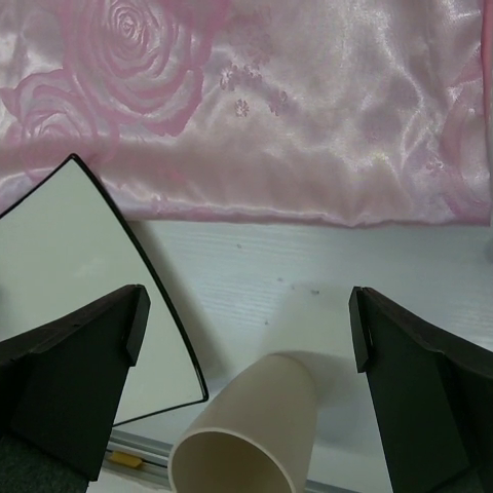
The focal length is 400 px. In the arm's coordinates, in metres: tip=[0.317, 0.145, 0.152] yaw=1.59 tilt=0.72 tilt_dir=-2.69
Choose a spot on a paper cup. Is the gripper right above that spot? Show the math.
Paper cup: pixel (254, 431)
Spot straight below the gripper: (324, 229)
Gap right in the image ≈ -0.012 m
Gap up in the image ≈ -0.087 m
Image right, in the arm's axes = (cos(yaw), sin(yaw)) = (cos(1.59), sin(1.59)) = (-0.019, 1.000)
Image up, in the arm's axes = (-sin(yaw), cos(yaw)) = (-1.000, -0.019)
Move = gap right * image right + gap up * image up = -0.012 * (-0.019, 1.000) + (-0.087) * (-1.000, -0.019) = (0.087, -0.010) m
Goal = tip + move = (0.317, 0.145) + (0.087, -0.010) = (0.404, 0.135) m
Distance to move = sqrt(0.087^2 + (-0.010)^2) = 0.088 m
Lined up (within 0.02 m)? 0.088 >= 0.02, so no
